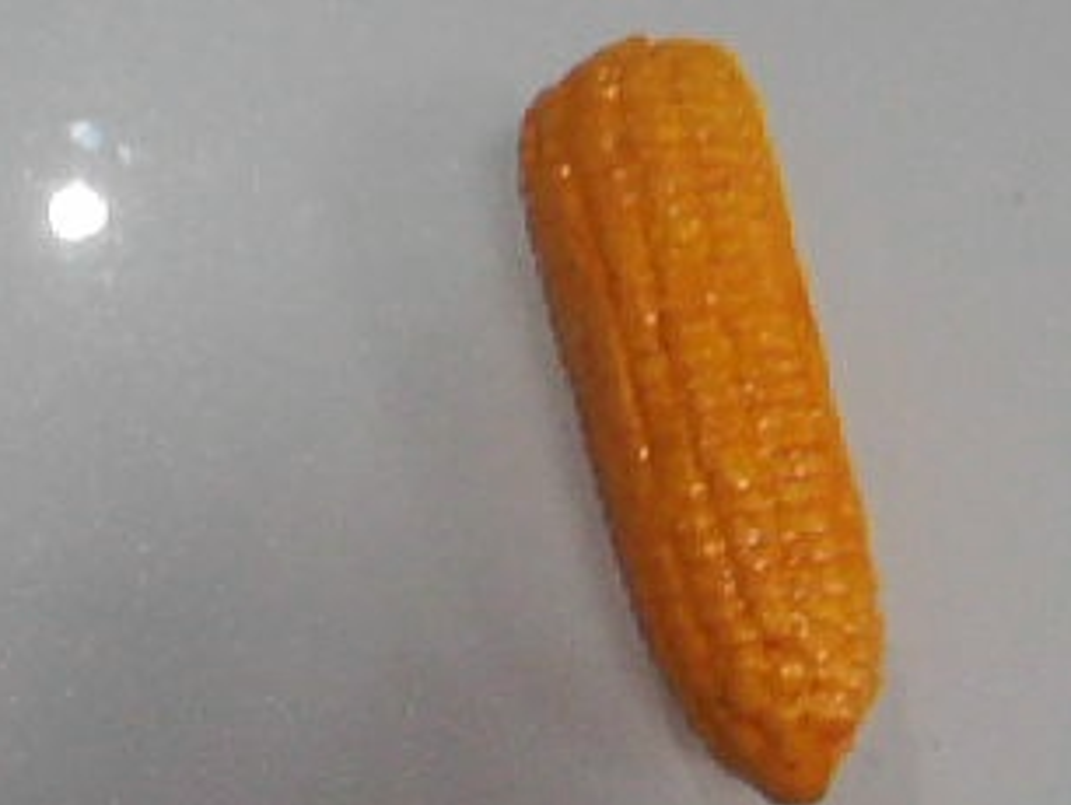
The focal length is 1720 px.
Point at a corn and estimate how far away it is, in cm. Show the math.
Location: (645, 162)
Edges: (616, 46), (805, 803)
Apparent size = √((805 - 616)² + (803 - 46)²) = 780 px
True size ≈ 13.4 cm
Distance = focal length × true size / apparent size = 1720 × 13.4 / 780 = 29.5 cm
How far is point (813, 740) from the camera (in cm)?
27.2
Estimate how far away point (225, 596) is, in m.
0.315
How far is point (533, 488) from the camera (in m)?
0.319
